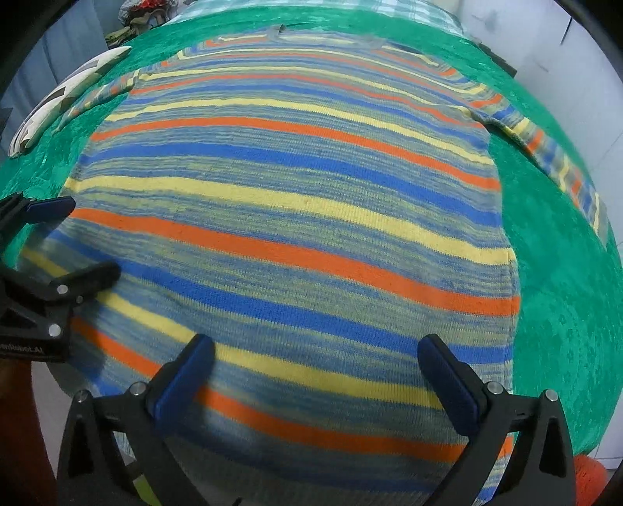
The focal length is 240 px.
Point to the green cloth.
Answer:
(564, 311)

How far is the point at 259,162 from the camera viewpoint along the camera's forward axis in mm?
132

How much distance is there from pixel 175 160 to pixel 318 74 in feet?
0.506

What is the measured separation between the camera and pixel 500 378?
91 millimetres

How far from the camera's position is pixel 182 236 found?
4.51 inches

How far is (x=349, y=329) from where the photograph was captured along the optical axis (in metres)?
0.104

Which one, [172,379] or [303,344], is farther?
[303,344]

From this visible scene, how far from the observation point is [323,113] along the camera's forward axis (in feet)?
0.498

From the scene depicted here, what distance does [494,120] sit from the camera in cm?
17.8

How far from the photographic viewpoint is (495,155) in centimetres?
15.5

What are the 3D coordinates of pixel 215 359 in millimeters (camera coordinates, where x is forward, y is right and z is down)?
(99, -45, 43)

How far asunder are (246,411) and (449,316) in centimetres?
10.8

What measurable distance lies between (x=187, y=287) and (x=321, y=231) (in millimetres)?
72

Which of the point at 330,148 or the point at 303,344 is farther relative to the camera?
the point at 330,148

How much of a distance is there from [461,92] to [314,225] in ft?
1.025

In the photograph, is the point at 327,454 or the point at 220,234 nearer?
the point at 327,454

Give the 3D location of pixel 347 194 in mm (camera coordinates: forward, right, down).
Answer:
(126, 18, -39)

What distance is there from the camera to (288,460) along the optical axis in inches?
3.34
